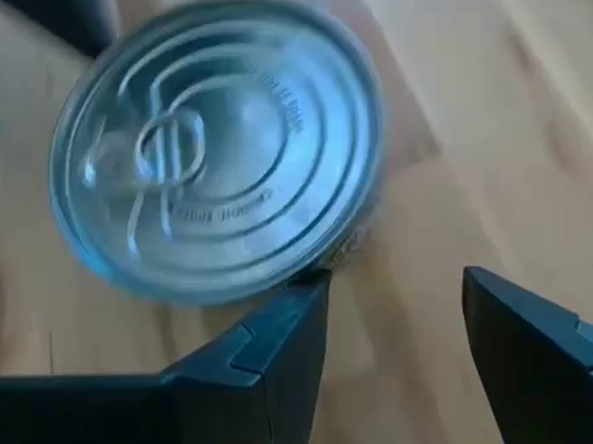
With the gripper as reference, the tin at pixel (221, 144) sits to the left.
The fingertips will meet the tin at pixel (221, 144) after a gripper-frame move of 4.7 cm to the left, 3.3 cm up and 1.5 cm forward.
